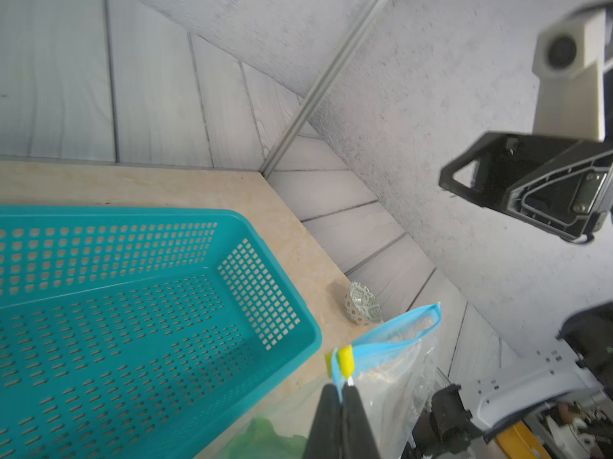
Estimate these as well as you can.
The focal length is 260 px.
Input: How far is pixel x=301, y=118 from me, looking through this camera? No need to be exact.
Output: 78cm or so.
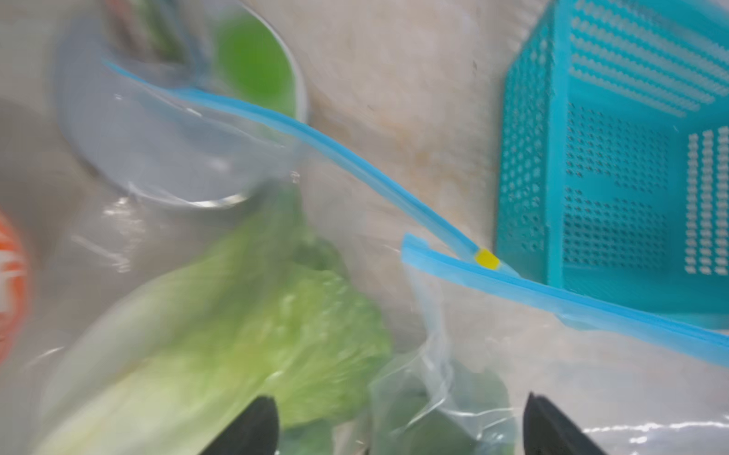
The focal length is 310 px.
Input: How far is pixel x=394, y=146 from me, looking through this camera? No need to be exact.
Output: 27cm or so.
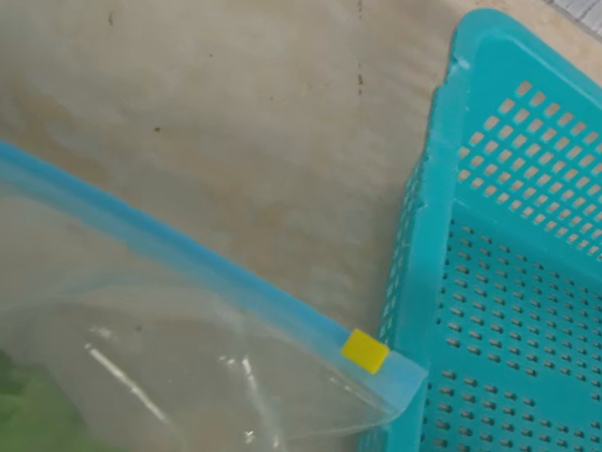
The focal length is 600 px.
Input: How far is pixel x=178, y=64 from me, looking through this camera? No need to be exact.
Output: 33cm or so.
